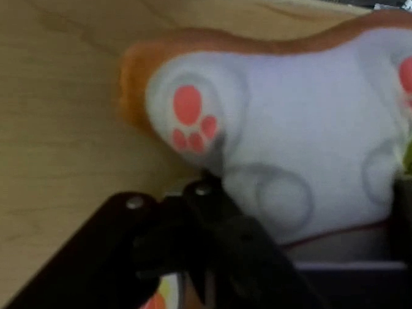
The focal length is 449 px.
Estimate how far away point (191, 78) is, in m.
0.126
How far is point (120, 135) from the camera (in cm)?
16.0
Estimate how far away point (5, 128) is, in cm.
15.0
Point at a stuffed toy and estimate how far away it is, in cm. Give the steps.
Location: (302, 109)
Opposite edges: (282, 40), (301, 240)
Apparent span = sqrt((301 - 282)^2 + (240 - 40)^2) = 201 px
Actual span: about 5.8 cm
Distance from the camera = focal length * actual span / apparent span = 449 * 5.8 / 201 = 13.0 cm
